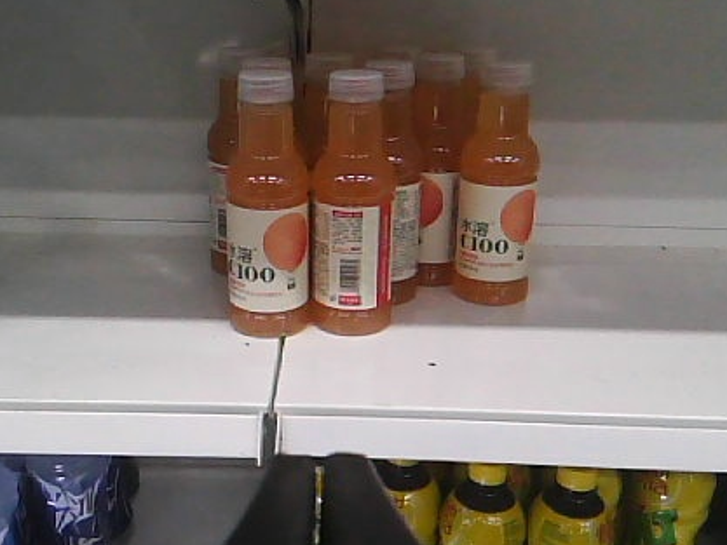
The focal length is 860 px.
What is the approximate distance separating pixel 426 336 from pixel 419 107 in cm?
19.1

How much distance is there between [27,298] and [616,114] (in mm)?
561

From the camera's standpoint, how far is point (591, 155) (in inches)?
33.51

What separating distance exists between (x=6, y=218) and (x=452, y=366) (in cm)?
49.8

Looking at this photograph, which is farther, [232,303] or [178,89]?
[178,89]

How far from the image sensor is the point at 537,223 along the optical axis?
2.872ft

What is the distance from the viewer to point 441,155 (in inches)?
28.47

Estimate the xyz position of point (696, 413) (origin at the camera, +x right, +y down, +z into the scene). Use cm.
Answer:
(21.6, 9.3, 57.5)

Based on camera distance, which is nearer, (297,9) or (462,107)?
(462,107)

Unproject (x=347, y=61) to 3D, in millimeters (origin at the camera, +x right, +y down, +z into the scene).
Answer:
(-12, -160, 664)

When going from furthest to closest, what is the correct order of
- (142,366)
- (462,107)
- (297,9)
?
(297,9)
(462,107)
(142,366)

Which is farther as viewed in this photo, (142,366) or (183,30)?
(183,30)

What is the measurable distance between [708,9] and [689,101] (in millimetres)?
82

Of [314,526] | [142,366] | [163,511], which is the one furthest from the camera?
[163,511]

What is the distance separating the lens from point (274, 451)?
56.7 cm

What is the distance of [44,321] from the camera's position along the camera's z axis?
0.673m

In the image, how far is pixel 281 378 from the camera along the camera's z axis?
60.0cm

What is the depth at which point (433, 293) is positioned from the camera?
2.450ft

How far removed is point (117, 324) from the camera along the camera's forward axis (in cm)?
67.1

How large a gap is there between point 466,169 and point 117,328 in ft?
1.000

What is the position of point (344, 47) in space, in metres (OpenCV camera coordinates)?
(-0.019, -0.211, 0.819)

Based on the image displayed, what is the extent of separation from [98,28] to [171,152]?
0.130 meters

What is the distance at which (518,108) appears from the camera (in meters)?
0.688
